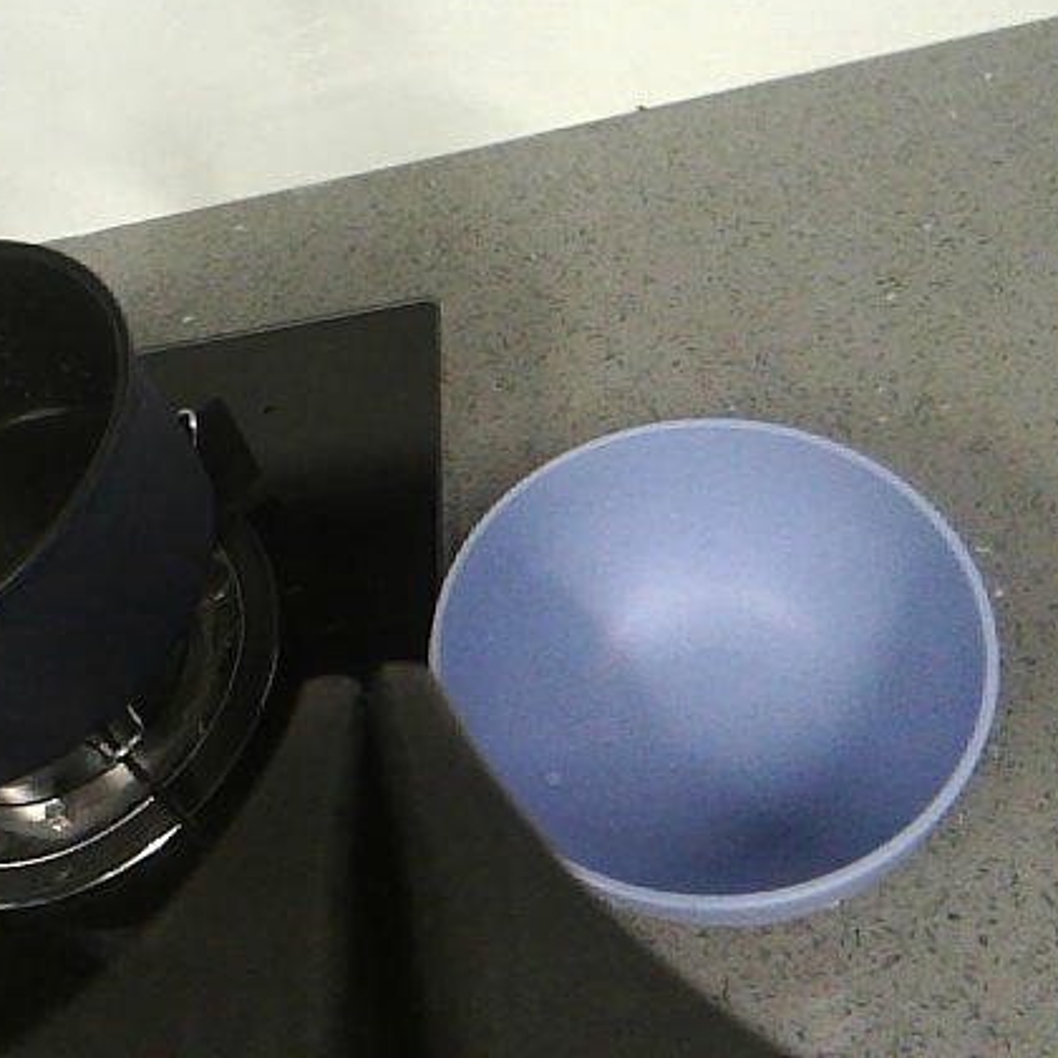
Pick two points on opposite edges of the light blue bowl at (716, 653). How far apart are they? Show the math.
Physical size ≈ 14.9 cm
Edges: (565, 454), (894, 865)
Size in pixels = sqrt((894 - 565)^2 + (865 - 454)^2) = 526 px
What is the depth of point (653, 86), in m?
0.590
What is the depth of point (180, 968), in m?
0.069
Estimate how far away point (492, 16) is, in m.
0.562
